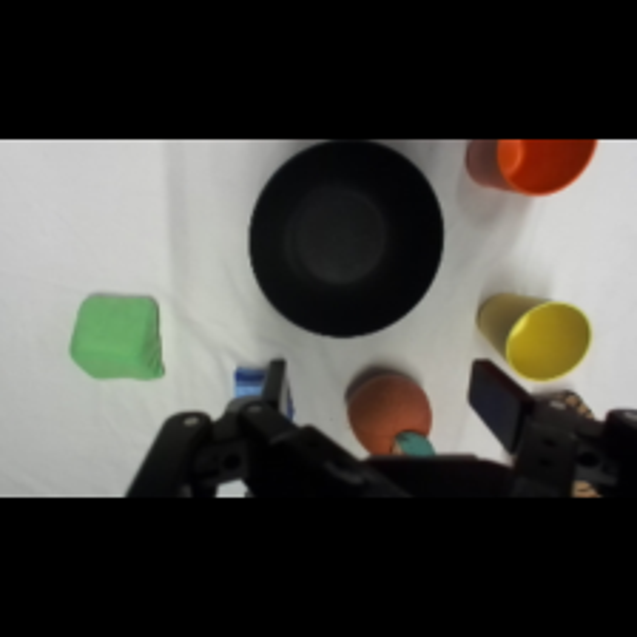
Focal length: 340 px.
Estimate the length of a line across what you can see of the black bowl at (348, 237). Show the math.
Real span ≈ 17.6 cm
Edge pixels: (251, 240), (442, 240)
Apparent span = 442 - 251 = 191 px
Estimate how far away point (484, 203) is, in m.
0.362
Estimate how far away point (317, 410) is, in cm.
43.0
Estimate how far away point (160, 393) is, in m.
0.421
